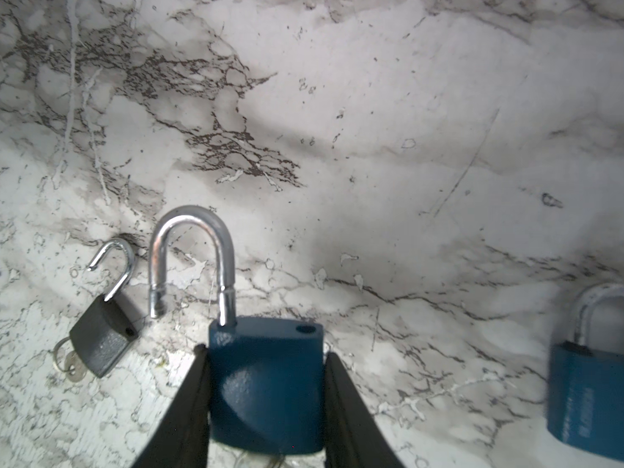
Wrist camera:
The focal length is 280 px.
Is it untrue that the blue padlock located at (x=610, y=411) is not left of the small dark grey padlock located at (x=103, y=337)?

no

To get the blue padlock located at (x=610, y=411) more centred, should the arm rotate the camera a bit left?

no

